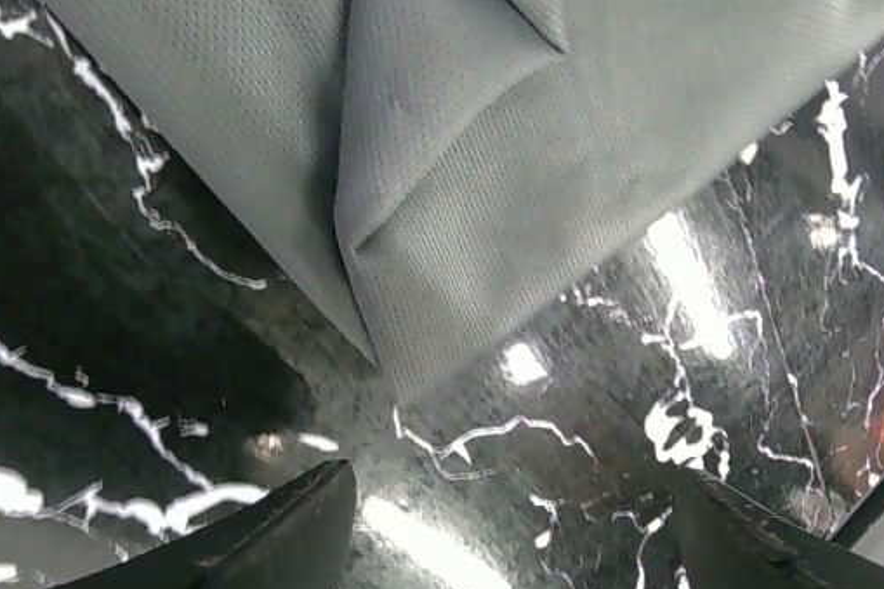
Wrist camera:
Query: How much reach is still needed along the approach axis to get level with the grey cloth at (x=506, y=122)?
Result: 5.5 centimeters
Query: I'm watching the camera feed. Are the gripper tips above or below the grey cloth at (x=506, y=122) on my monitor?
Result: Below
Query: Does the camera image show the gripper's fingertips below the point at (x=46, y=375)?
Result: Yes
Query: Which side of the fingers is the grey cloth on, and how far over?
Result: Left: 0.2 centimeters
